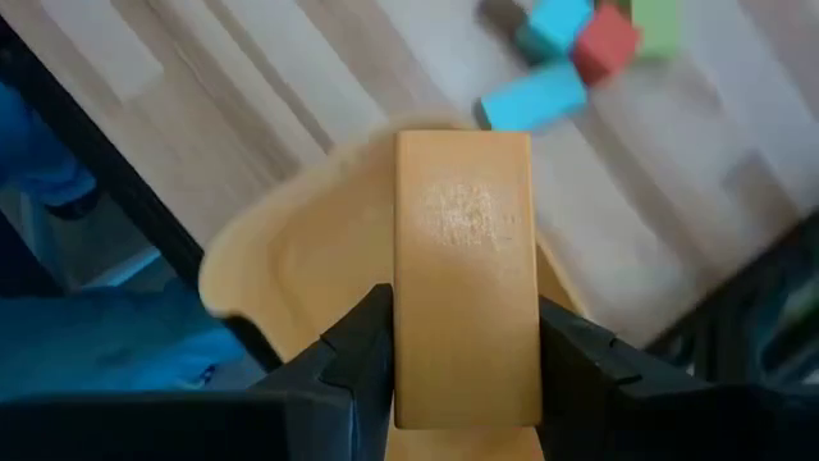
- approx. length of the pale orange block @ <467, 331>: 2.4 inches
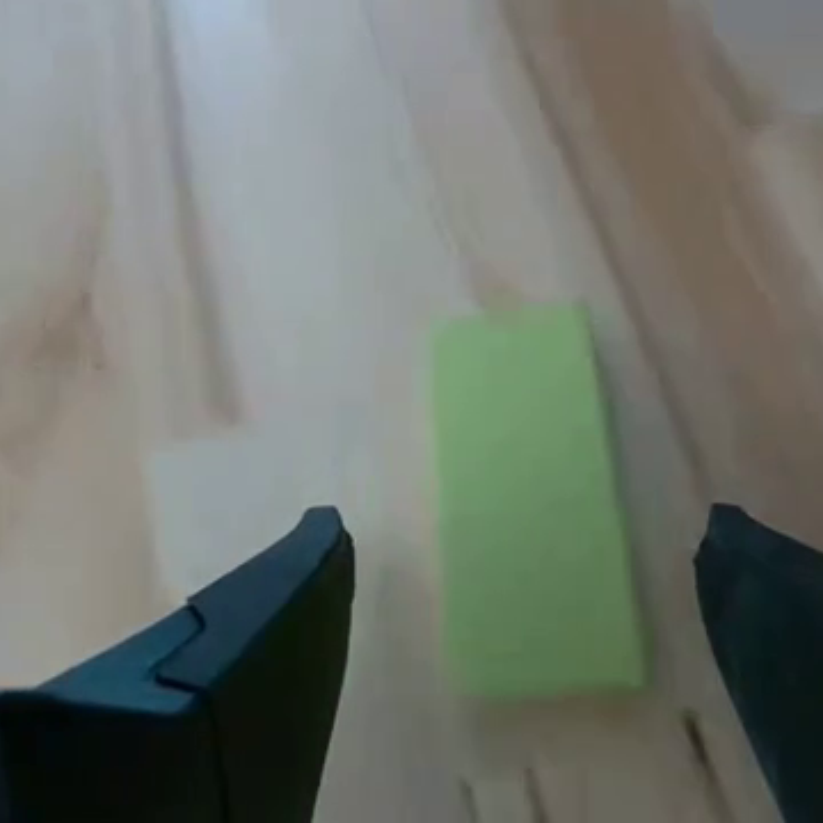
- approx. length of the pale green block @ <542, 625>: 2.7 inches
